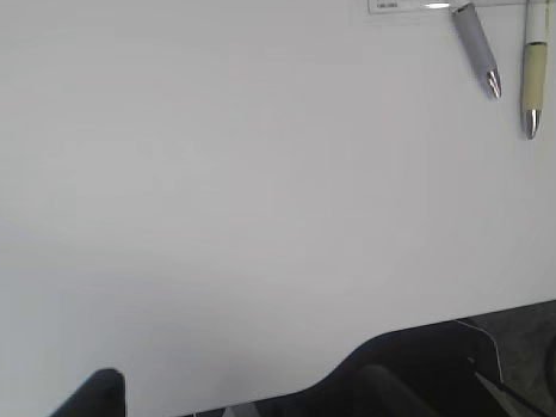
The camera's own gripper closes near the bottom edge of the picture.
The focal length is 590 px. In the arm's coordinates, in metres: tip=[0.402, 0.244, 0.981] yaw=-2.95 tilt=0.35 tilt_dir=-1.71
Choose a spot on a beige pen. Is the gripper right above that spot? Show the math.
Beige pen: at (537, 6)
Going straight down, the gripper lands at: (190, 298)
Error right in the picture ≈ 0.201 m
Error up in the picture ≈ 0.171 m
Picture right, in the arm's axes = (cos(yaw), sin(yaw)) = (cos(-2.95), sin(-2.95)) = (-0.982, -0.190)
Picture up, in the arm's axes = (-sin(yaw), cos(yaw)) = (0.190, -0.982)
Move = error right × picture right + error up × picture up = 0.201 × (-0.982, -0.190) + 0.171 × (0.190, -0.982) = (-0.165, -0.206) m
New position = tip + move = (0.402, 0.244) + (-0.165, -0.206) = (0.237, 0.038) m
Distance to move = √((-0.165)² + (-0.206)²) = 0.264 m
Lined up (within 0.02 m)? 0.264 ≥ 0.02, so no
